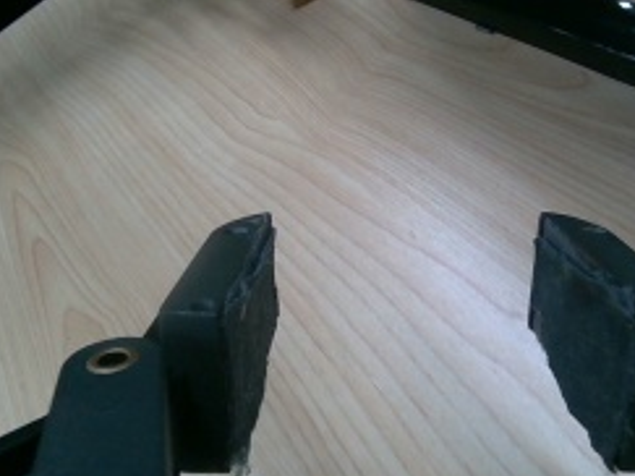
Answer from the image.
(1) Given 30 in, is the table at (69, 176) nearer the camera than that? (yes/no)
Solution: yes
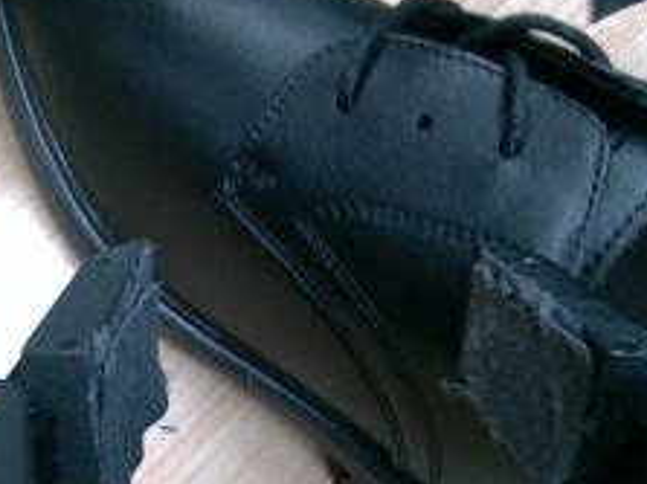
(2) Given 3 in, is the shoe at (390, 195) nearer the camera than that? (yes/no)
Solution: no
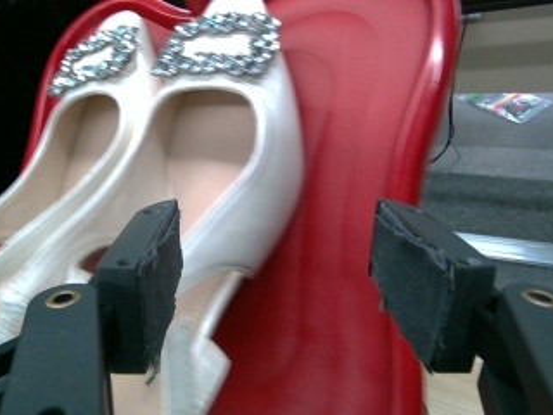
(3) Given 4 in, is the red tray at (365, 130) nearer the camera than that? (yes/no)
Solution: no
